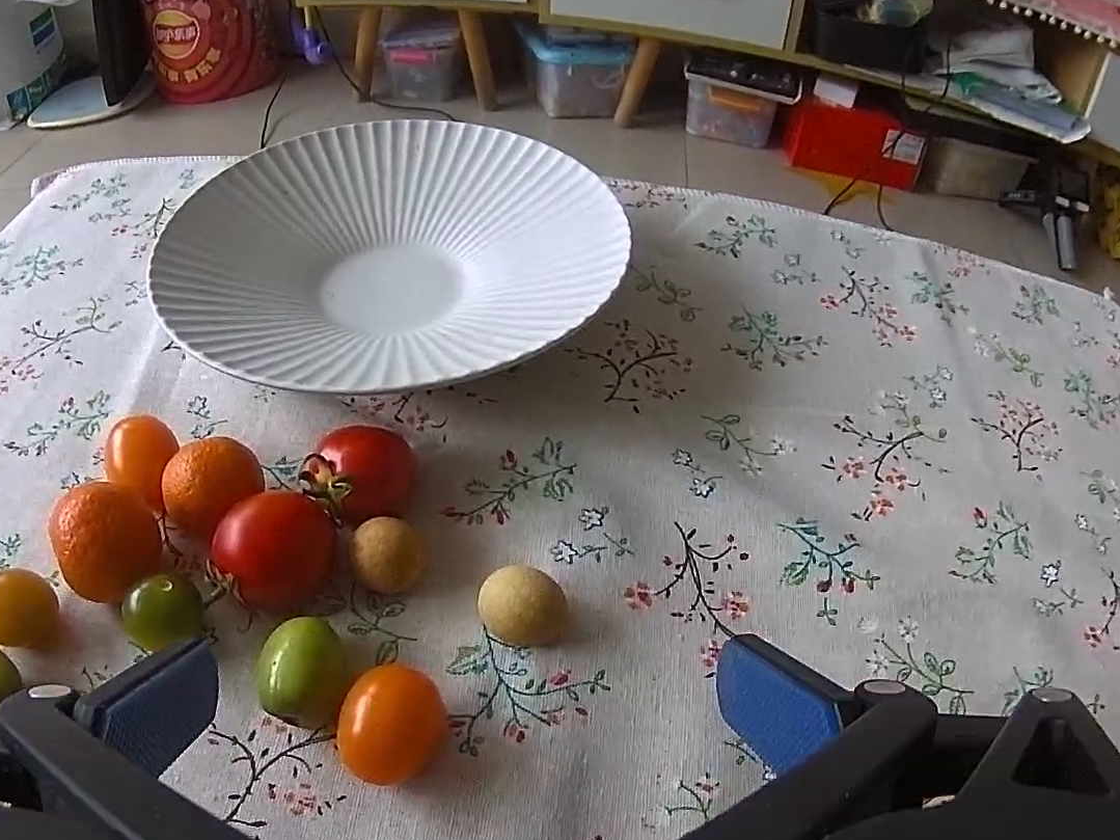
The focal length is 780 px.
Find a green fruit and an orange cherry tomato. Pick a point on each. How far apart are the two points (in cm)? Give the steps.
Green fruit: pixel (300, 669), depth ≈ 21.1 cm
Orange cherry tomato: pixel (391, 724), depth ≈ 20.1 cm
Gap in the image plane ≈ 3.0 cm
Depth gap = 21.1 − 20.1 = 1.0 cm
Total distance = √(gap in the image plane² + depth gap²) = √(3.0² + 1.0²) = 3.2 cm
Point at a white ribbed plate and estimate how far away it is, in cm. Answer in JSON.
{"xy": [225, 277], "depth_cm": 32.3}
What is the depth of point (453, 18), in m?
1.109
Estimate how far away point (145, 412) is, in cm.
30.8
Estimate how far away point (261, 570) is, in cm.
23.0
